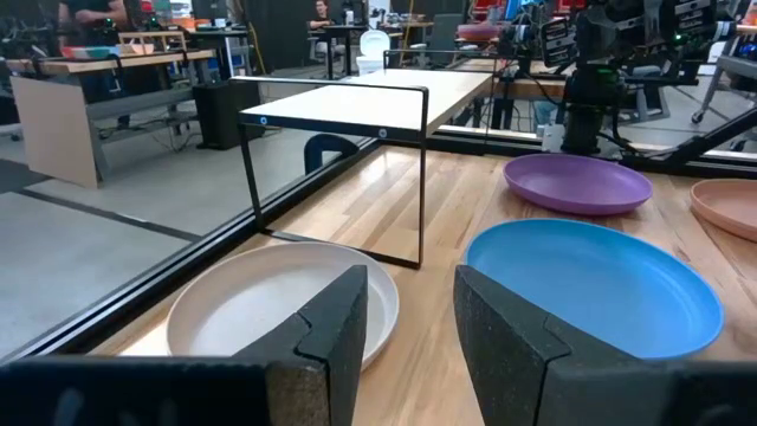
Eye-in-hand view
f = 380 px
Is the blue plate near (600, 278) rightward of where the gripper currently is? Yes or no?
yes

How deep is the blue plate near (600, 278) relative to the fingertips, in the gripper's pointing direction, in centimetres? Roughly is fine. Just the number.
23

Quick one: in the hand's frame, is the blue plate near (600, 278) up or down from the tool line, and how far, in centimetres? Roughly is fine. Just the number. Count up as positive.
-12

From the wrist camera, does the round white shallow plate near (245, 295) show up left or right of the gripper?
left

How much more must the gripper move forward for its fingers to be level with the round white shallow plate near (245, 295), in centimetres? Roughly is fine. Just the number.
21

